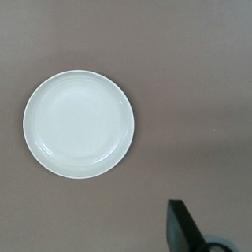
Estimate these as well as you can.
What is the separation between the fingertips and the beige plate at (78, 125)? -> The fingertips are 403 millimeters from the beige plate at (78, 125).
